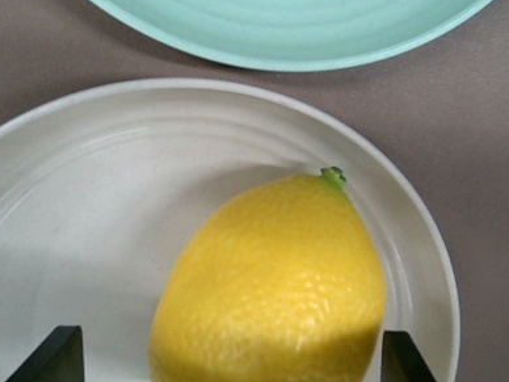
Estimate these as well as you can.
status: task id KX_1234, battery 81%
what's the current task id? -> KX_1234
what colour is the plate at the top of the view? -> pale teal green
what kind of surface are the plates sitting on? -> a plain brownish-grey surface
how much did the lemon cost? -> i can't tell the lemon's price from a photo.
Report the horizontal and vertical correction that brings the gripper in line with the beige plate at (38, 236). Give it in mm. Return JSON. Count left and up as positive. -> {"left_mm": 67, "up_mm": 36}
